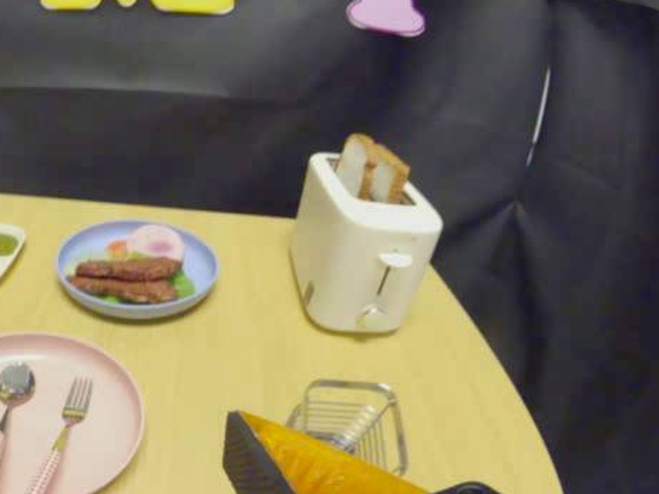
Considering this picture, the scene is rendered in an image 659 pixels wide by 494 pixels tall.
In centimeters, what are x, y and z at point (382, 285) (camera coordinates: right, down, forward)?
(6.1, 4.8, 51.2)

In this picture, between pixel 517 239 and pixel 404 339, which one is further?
pixel 517 239

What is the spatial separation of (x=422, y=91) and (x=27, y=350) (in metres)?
0.85

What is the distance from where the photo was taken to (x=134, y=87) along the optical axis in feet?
2.26

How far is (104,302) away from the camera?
43.0 centimetres

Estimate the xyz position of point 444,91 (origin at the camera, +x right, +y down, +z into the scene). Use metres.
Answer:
(0.269, -0.345, 0.888)

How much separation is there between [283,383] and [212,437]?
10.6 centimetres

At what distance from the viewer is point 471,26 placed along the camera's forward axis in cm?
83.0

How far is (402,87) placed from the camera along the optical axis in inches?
33.85

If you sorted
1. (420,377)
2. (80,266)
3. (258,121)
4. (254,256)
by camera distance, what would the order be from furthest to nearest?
(258,121) → (254,256) → (420,377) → (80,266)

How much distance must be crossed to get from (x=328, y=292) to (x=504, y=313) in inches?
26.22

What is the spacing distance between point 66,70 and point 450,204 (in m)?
0.84

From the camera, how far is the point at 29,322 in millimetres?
400

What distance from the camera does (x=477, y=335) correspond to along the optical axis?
0.62m

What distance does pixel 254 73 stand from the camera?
75.2cm

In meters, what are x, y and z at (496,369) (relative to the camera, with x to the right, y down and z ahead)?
(0.235, 0.174, 0.551)

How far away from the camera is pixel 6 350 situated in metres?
0.33

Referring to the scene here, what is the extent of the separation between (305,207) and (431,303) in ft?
0.81

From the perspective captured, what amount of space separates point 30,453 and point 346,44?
0.84 meters

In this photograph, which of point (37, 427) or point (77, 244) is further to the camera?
point (77, 244)

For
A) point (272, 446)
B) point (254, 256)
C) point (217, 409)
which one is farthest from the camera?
point (254, 256)

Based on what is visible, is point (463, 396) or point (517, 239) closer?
point (463, 396)

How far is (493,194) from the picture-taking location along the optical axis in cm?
103.4
